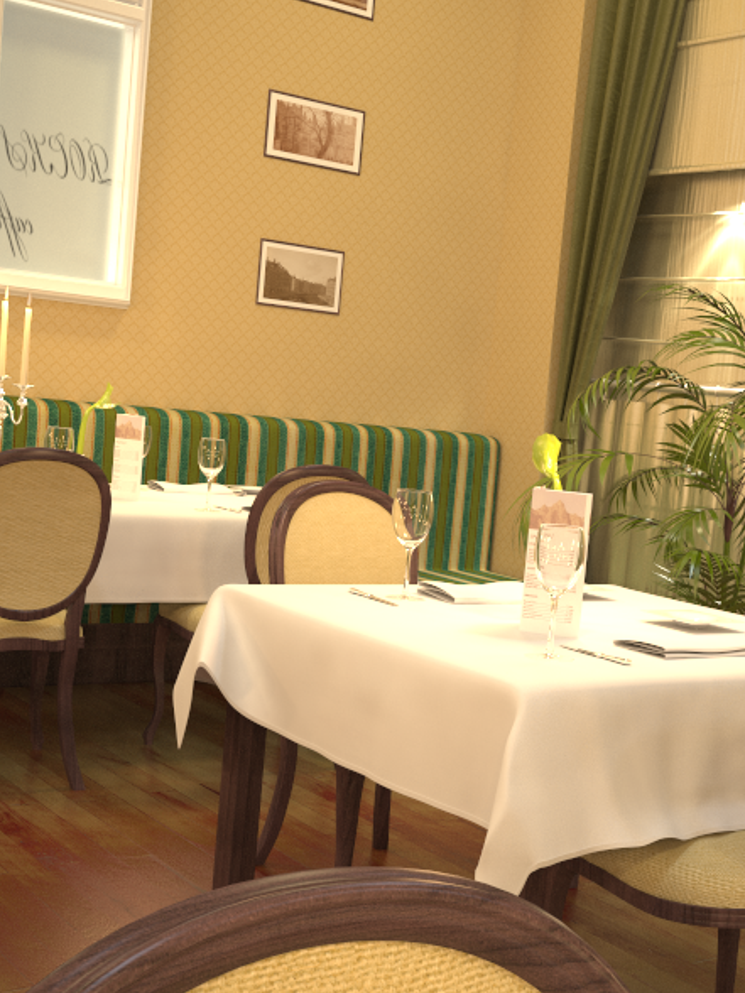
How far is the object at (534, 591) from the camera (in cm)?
286.9
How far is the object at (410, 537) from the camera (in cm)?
314.8
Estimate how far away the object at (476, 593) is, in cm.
327.6
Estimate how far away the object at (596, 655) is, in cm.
265.0
